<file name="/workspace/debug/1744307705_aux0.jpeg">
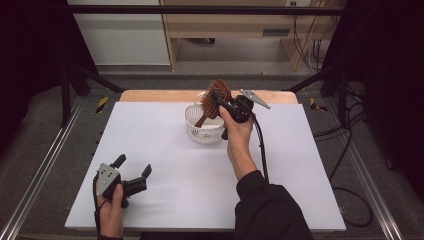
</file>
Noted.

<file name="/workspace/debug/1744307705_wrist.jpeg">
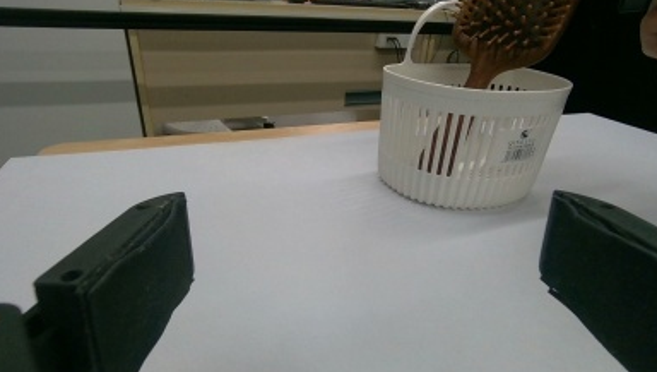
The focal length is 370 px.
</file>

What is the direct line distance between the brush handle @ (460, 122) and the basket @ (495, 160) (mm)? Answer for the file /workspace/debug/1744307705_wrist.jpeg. 42 millimeters
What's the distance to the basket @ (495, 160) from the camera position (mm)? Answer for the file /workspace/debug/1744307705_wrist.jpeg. 286 millimeters
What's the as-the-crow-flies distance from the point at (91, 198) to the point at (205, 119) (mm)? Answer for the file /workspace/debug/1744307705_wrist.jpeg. 1188 millimeters
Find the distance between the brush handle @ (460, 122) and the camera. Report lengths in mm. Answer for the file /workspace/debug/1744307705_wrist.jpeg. 274 millimeters
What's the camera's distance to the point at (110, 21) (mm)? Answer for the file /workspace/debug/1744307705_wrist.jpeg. 896 millimeters
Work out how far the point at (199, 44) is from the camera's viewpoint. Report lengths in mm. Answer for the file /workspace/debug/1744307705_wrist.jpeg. 1284 millimeters
